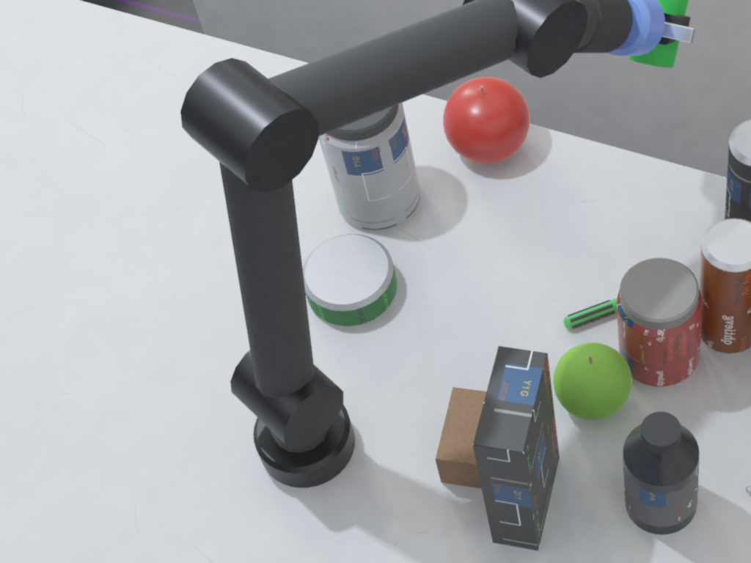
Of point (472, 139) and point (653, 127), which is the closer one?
point (472, 139)

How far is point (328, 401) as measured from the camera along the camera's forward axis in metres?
1.275

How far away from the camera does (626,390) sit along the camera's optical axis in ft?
4.292

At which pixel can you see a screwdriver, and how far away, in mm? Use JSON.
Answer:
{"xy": [590, 314], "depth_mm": 1386}

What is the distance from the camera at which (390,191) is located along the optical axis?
1.442m

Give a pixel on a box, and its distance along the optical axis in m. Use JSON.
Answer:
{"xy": [517, 447], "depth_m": 1.145}

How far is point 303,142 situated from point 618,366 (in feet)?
1.288

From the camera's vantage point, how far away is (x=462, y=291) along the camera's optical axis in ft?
4.711

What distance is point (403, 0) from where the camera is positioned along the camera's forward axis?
80.78 inches

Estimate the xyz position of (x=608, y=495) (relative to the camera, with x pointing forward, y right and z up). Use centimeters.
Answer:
(129.9, 19.3, -17.8)

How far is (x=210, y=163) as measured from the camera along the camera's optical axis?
1569 millimetres

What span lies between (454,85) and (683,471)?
41.21 inches

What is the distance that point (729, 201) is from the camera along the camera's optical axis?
4.503ft

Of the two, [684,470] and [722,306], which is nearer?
[684,470]

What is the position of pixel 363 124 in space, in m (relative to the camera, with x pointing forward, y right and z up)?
(1.372, -0.011, 0.137)

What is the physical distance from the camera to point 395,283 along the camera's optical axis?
1436 mm

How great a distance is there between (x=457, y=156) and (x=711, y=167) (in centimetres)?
62.7

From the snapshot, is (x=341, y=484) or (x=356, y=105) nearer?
(x=356, y=105)

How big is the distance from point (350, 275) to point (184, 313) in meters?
0.167
